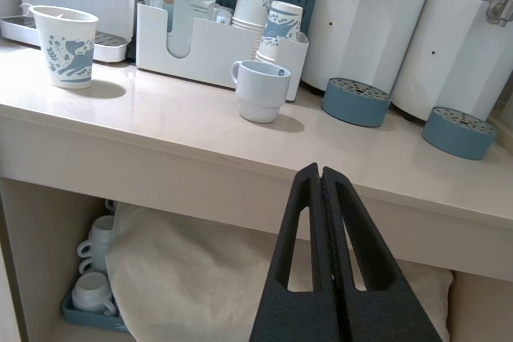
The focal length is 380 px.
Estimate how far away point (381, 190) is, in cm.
46.7
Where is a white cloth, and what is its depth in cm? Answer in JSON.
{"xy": [186, 262], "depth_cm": 72.4}
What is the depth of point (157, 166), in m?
0.460
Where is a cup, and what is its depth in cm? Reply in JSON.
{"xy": [66, 25], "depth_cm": 45.7}
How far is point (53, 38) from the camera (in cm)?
46.0
